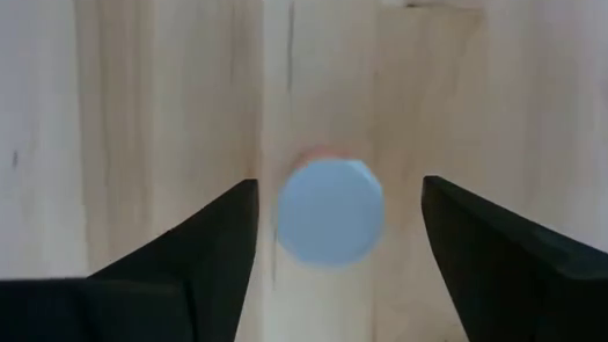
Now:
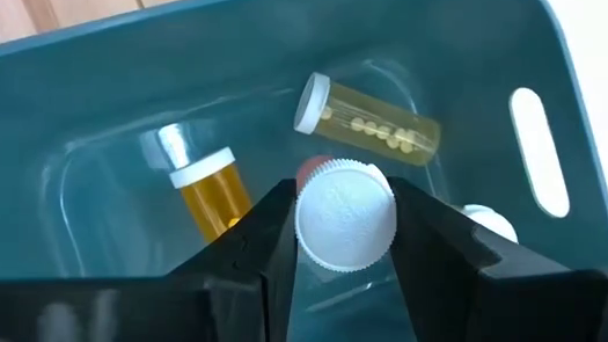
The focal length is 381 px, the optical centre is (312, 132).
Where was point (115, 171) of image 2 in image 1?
out of view
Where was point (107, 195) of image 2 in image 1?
out of view
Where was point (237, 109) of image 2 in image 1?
out of view
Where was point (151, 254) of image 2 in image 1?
out of view
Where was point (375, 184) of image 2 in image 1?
moved
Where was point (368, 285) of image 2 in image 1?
out of view
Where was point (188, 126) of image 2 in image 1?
out of view
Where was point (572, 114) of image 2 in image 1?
out of view
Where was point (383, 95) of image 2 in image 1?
out of view
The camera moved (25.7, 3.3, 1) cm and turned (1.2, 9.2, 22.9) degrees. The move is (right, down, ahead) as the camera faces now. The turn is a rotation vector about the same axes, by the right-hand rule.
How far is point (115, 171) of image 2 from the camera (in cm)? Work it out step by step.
In image 1: out of view, so can't triangulate
Depth by eye: about 16.4 cm
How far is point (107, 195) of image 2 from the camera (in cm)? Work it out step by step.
In image 1: out of view, so can't triangulate
Depth by eye: about 16.3 cm
